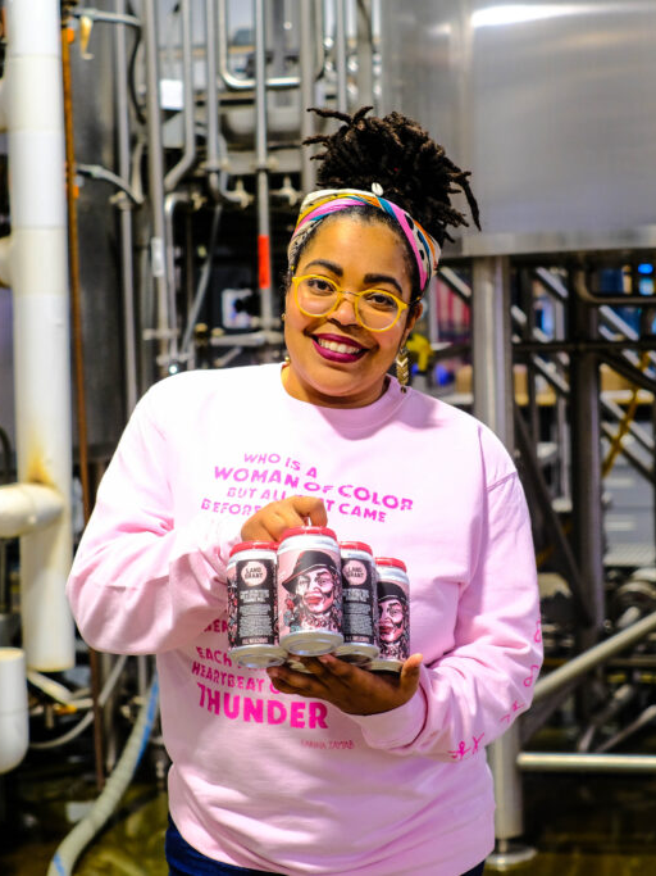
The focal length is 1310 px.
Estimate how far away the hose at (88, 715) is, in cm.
403.9
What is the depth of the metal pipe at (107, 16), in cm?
397.1
